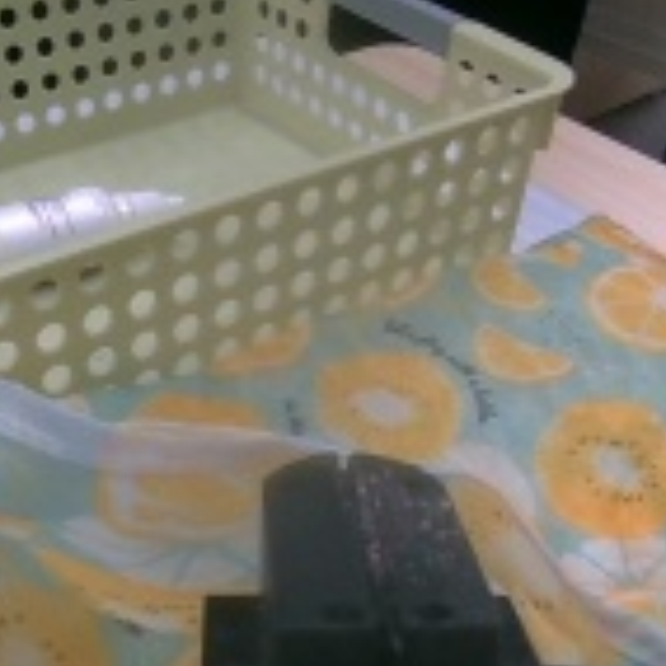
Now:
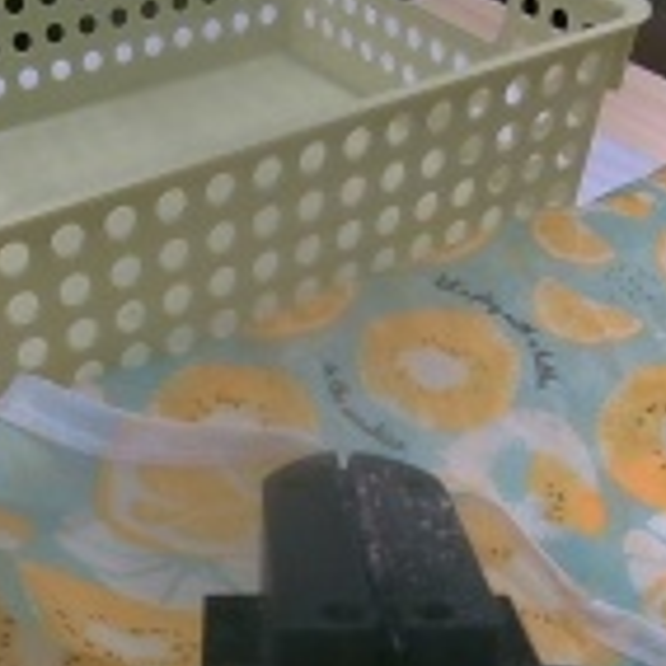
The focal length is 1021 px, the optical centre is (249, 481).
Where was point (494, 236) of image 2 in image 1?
[437, 283]
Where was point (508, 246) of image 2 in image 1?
[450, 292]
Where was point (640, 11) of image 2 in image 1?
[565, 79]
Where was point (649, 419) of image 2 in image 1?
[581, 450]
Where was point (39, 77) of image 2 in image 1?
[5, 131]
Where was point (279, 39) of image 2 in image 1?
[231, 94]
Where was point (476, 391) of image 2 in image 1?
[423, 427]
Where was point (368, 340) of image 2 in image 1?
[321, 380]
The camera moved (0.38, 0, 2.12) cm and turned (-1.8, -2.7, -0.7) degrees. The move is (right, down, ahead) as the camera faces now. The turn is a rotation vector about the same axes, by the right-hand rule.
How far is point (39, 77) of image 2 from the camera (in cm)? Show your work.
Same point in image 1: (5, 131)
Lens distortion: small
With the camera's turn undone = (5, 131) rotated by (1.8, 2.7, 0.7) degrees = (57, 96)
Parallax in y = 96 - 77 = 19 px
Pixels from centre = 96 - 481 = -385 px
Depth = (focal length · move down - pixels from centre · move ahead) / parallax = (1021 · 0 - (-385) · 2.12) / 19 = (0 - (-816.2)) / 19 = 816.2 / 19 = 43.0 cm
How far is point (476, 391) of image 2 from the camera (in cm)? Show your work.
Same point in image 1: (423, 427)
Lens distortion: small
With the camera's turn undone = (423, 427) rotated by (1.8, 2.7, 0.7) degrees = (474, 397)
Parallax in y = 397 - 391 = 6 px, too small to triangulate
Depth ≈ 29.6 cm
